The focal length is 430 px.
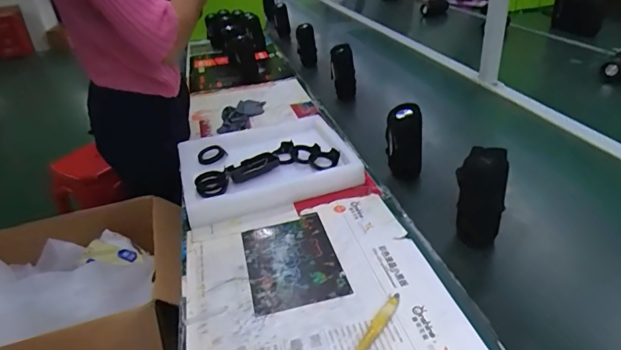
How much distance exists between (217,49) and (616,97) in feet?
5.157

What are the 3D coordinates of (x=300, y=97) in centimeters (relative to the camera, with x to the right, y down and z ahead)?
(-3.0, -23.8, 130.9)

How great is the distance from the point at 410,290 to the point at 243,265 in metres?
0.266

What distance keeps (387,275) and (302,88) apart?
82.5 cm

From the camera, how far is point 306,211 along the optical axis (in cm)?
81.4

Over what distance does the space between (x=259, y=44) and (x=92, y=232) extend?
1.184 metres

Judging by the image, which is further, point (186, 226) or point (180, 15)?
point (180, 15)

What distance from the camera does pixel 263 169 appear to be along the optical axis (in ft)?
2.932

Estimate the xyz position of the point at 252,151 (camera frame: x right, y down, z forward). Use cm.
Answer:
(-13.6, -5.6, 99.5)

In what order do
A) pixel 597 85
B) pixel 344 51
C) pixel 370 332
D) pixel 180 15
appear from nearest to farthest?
pixel 370 332 < pixel 180 15 < pixel 344 51 < pixel 597 85

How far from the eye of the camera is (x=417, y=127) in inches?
33.78

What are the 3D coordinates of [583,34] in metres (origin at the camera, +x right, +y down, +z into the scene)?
(1.149, -0.591, 1.802)

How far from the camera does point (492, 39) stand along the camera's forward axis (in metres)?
1.293

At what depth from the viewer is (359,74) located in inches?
61.92

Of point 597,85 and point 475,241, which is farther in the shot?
point 597,85

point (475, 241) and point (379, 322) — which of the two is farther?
point (475, 241)

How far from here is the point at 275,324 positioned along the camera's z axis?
0.585 metres

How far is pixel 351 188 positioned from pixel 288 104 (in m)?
0.520

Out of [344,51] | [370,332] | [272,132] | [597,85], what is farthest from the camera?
[597,85]

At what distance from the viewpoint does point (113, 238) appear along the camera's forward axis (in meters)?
1.000

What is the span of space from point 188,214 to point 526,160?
2.739 ft

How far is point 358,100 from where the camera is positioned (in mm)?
1328

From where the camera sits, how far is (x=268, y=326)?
0.586m
